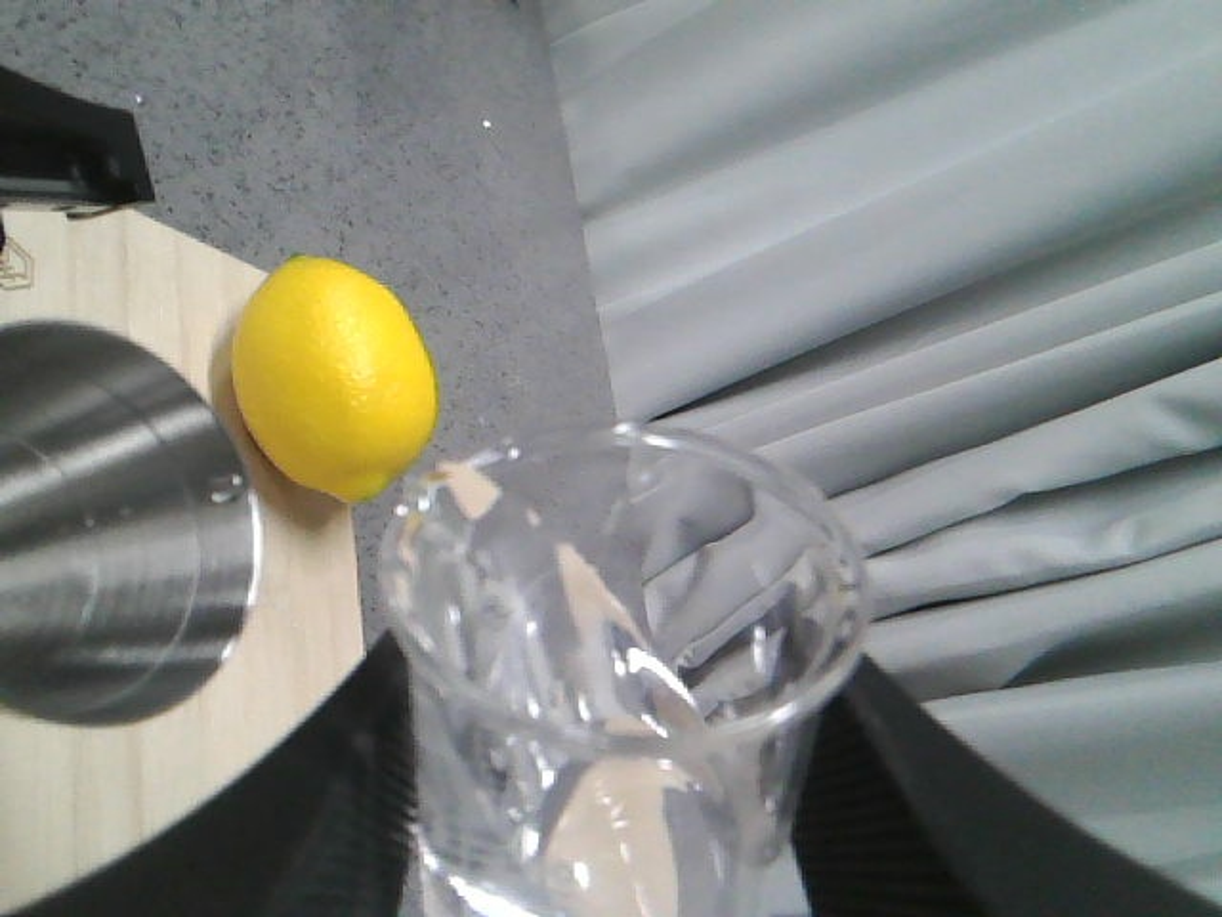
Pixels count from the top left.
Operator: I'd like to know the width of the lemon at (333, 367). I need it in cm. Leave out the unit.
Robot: 7.5
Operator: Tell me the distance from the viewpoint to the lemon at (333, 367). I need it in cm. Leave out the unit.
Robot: 30.4
